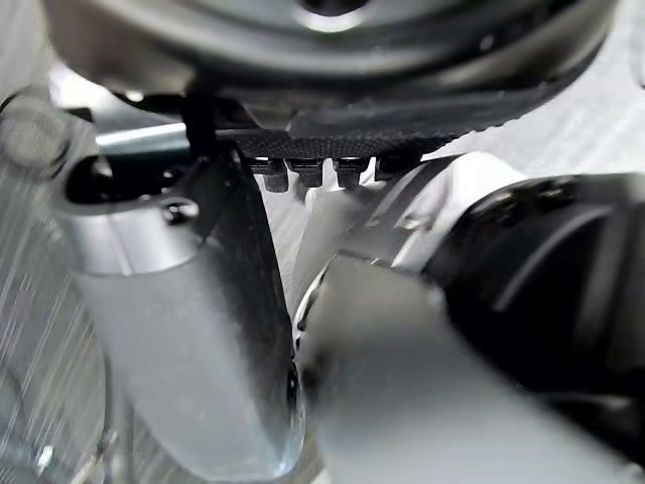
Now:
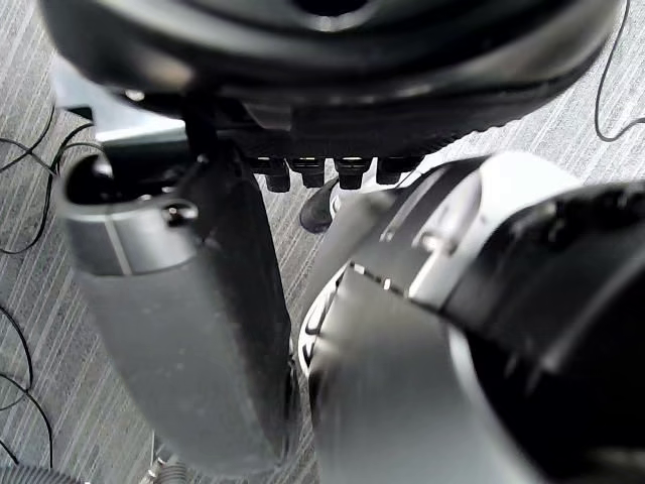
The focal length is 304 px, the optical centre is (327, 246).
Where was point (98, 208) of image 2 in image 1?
on the gripper
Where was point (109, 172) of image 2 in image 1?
on the gripper
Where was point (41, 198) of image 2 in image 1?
out of view
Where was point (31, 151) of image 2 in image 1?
out of view
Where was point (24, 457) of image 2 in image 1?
out of view
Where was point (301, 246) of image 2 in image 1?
hidden
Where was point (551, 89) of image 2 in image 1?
on the gripper
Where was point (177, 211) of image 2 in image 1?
on the gripper
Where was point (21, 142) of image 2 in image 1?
out of view
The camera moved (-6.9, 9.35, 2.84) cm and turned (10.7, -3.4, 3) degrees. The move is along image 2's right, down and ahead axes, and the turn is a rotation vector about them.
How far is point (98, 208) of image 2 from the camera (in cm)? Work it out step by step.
In image 1: it moves with the camera, so can't triangulate
Depth ≈ 3.7 cm
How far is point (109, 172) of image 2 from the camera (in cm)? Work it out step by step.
In image 1: it moves with the camera, so can't triangulate
Depth ≈ 4.7 cm
